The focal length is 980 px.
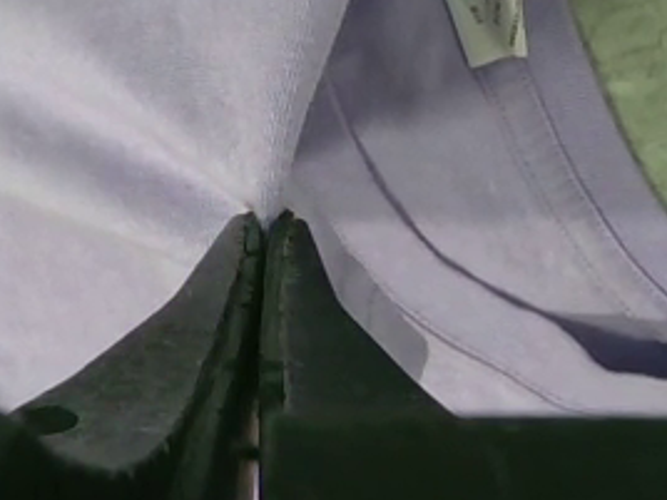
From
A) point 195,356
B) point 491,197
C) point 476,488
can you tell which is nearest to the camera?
point 476,488

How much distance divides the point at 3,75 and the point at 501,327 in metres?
0.151

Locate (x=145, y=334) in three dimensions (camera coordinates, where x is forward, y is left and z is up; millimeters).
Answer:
(99, 19, -8)

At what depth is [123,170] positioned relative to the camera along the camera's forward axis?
24.5 centimetres

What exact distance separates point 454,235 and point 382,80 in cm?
4.7

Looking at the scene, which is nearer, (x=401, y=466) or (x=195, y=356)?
(x=401, y=466)

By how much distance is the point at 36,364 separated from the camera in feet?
1.104

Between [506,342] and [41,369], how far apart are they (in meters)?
0.159

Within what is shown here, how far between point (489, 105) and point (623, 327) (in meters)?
0.069

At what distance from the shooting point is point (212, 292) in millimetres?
111

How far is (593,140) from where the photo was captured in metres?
0.249

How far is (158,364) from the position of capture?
3.57 inches

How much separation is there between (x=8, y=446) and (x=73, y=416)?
0.042 m

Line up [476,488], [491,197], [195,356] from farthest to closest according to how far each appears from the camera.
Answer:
[491,197] → [195,356] → [476,488]

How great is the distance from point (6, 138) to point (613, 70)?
15.9 centimetres

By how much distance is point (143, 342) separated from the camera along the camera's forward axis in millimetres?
97

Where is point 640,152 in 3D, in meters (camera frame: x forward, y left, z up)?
(0.248, -0.077, 0.025)

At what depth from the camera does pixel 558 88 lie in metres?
0.246

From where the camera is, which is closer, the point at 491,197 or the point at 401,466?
the point at 401,466

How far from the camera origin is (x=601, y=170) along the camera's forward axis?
252mm

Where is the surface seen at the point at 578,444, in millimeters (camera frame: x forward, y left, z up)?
(35, -8, -7)

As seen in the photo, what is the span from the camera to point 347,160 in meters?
0.270
